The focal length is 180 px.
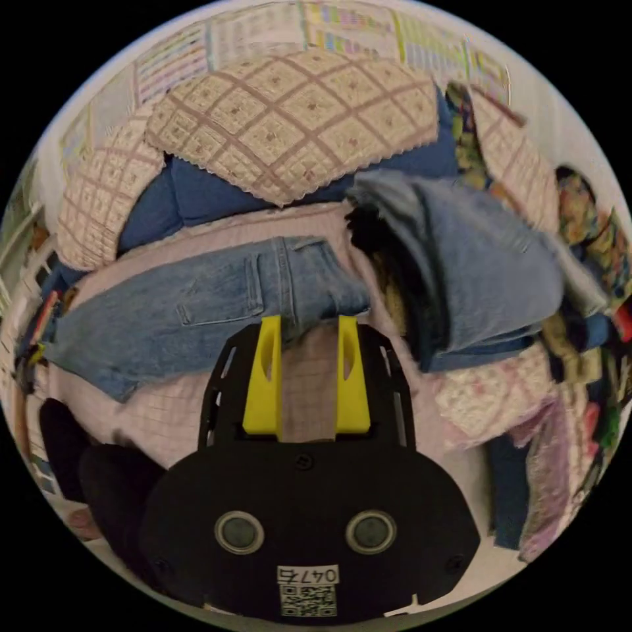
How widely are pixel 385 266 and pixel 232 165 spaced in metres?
0.514

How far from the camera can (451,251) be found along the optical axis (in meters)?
0.159

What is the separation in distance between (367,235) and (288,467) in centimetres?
31.9

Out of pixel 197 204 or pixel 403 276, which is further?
pixel 197 204

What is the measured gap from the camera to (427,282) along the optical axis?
0.590ft

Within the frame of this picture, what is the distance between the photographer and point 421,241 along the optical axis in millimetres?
185

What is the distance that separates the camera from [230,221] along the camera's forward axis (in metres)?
0.509

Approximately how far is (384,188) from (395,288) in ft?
0.521

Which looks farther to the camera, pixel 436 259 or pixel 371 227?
pixel 371 227

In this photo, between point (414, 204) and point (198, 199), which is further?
point (198, 199)

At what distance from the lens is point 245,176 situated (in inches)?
15.93

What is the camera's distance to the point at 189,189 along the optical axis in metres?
0.418

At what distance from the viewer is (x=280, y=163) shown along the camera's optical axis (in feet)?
1.289

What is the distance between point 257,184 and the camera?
0.427 meters

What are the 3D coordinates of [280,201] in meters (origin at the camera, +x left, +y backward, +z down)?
(0.115, -0.480, -0.361)

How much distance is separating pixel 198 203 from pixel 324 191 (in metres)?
0.412

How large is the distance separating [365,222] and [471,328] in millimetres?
233

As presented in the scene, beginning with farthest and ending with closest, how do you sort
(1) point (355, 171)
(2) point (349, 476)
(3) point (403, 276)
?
(1) point (355, 171)
(3) point (403, 276)
(2) point (349, 476)

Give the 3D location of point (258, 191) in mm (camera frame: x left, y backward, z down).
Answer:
(177, -445, -380)

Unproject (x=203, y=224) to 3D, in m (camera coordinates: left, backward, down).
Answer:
(0.409, -0.525, -0.341)

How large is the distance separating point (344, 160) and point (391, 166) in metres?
0.145

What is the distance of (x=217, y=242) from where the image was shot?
442 mm

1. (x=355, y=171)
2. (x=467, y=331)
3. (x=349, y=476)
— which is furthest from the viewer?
(x=355, y=171)
